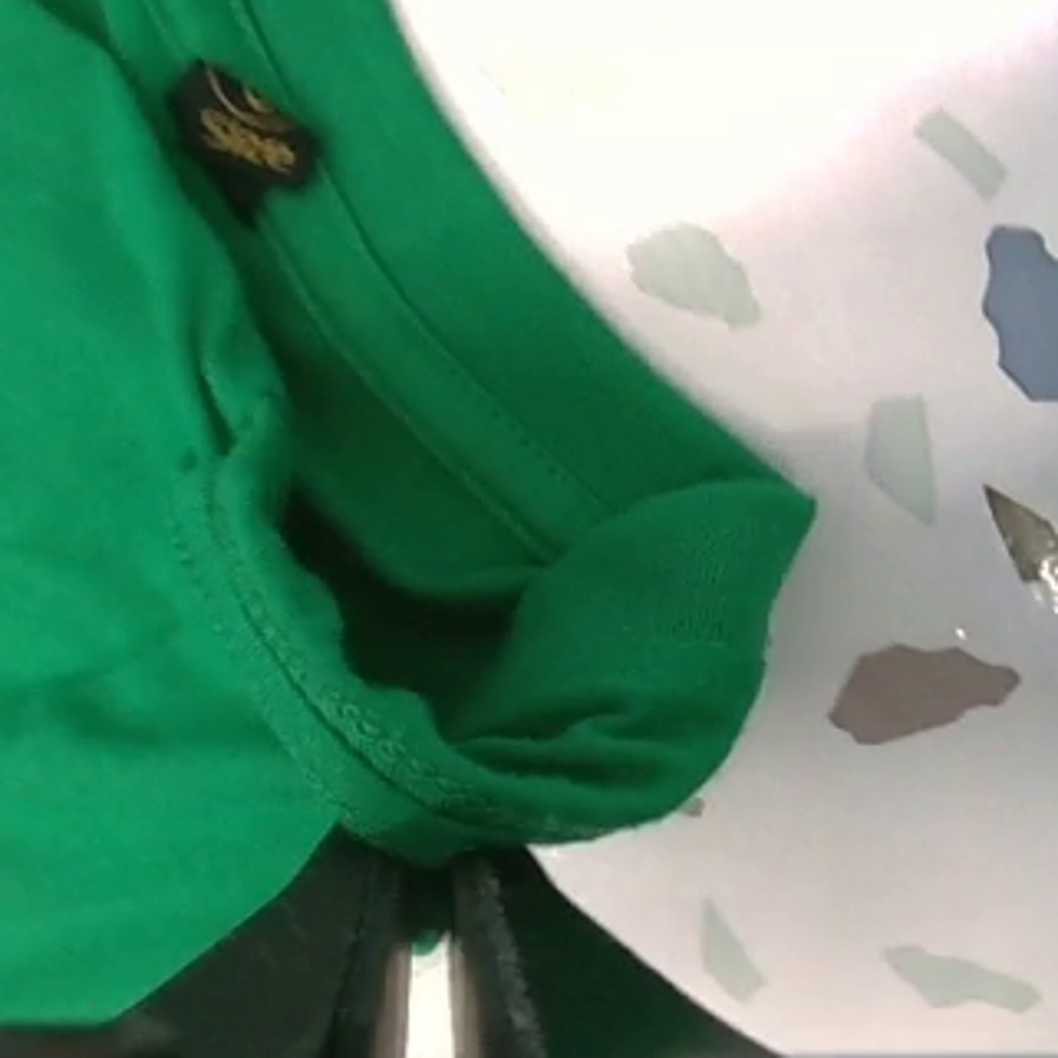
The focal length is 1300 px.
Sanity check: how long is the small dark tag at <248, 143> really?
Answer:
17 millimeters
please estimate depth for the small dark tag at <248, 143>
[A] 151 millimeters
[B] 73 millimeters
[C] 646 millimeters
[D] 312 millimeters
Answer:
[A]
will need to grip the small dark tag at <248, 143>, how wide is it
Answer:
11 millimeters
